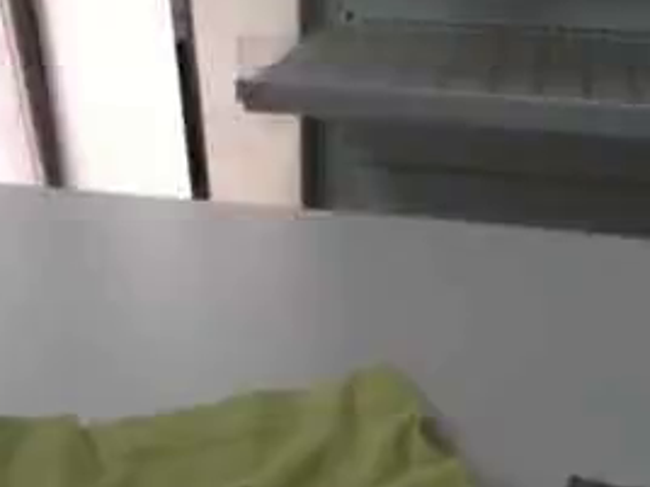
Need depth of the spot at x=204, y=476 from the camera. about 25 centimeters
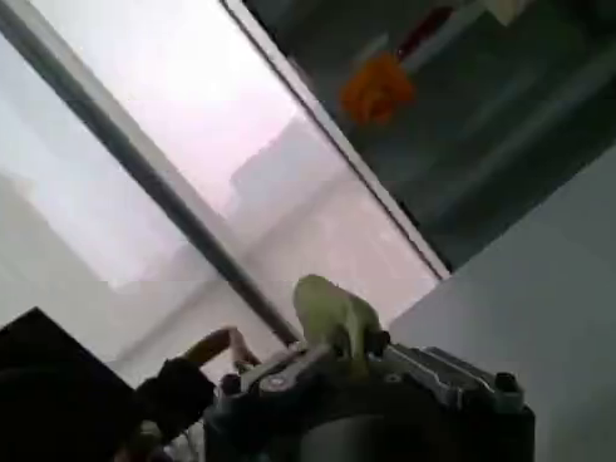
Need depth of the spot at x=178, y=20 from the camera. about 160 centimeters
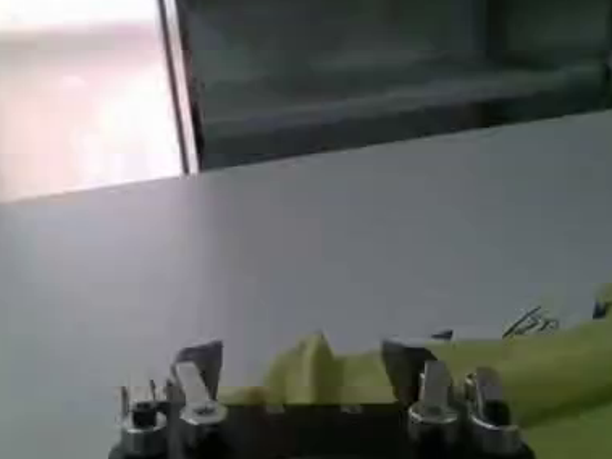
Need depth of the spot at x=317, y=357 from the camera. about 26 centimeters
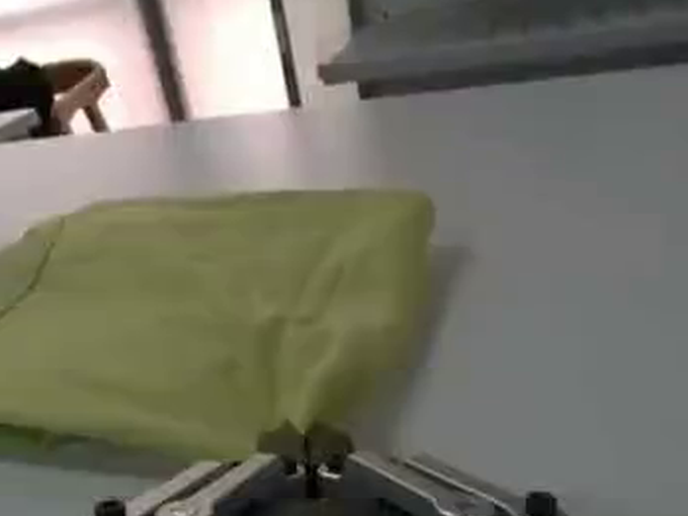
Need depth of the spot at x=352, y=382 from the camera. about 24 centimeters
